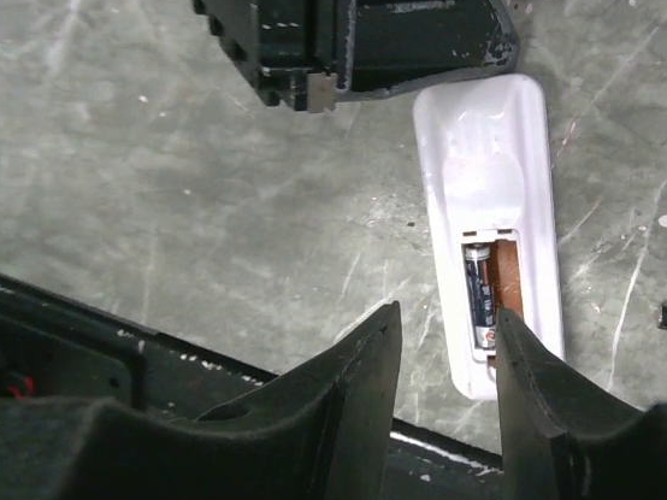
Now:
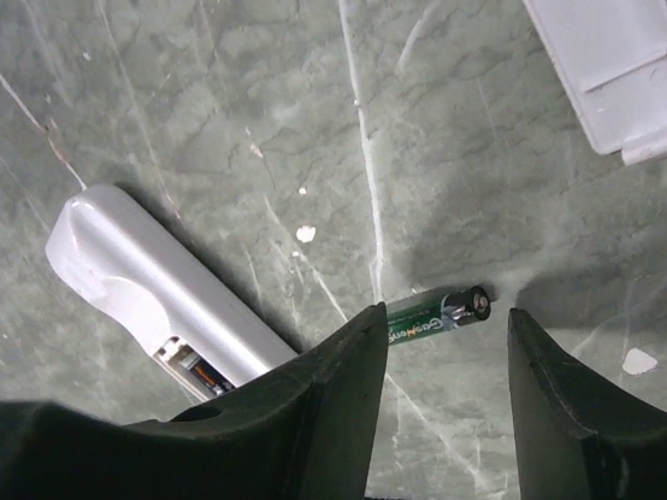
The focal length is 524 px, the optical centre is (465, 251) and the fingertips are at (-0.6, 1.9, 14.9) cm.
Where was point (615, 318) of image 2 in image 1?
out of view
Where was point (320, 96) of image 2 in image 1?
out of view
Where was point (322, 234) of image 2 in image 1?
out of view
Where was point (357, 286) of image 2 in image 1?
out of view
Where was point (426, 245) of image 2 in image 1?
out of view
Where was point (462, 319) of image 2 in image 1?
out of view
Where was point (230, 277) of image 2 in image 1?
[556, 209]
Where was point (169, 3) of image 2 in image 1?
out of view
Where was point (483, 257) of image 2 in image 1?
out of view
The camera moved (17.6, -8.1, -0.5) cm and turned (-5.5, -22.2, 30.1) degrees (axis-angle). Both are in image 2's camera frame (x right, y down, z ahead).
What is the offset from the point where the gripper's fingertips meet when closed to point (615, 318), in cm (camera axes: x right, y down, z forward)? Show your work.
Same point in image 1: out of view, so can't triangulate
Depth ~ 14.2 cm
Right of the camera = (x - centre x) * depth / focal length = (615 - 465) * 14.2 / 524 = 4.1 cm
Down from the camera = (y - centre y) * depth / focal length = (318 - 251) * 14.2 / 524 = 1.8 cm
From the fingertips = (right, down, depth) - fingertips = (4.1, 1.8, 14.2) - (-0.6, 1.9, 14.9) = (4.7, -0.1, -0.7) cm
Between the fingers? maybe
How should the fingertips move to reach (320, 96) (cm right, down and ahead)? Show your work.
Same point in image 1: out of view, so can't triangulate
Depth ~ 13.5 cm
Right of the camera = (x - centre x) * depth / focal length = (320 - 465) * 13.5 / 524 = -3.7 cm
Down from the camera = (y - centre y) * depth / focal length = (96 - 251) * 13.5 / 524 = -4.0 cm
From the fingertips = (right, down, depth) - fingertips = (-3.7, -4.0, 13.5) - (-0.6, 1.9, 14.9) = (-3.1, -5.9, -1.4) cm
Between the fingers? no
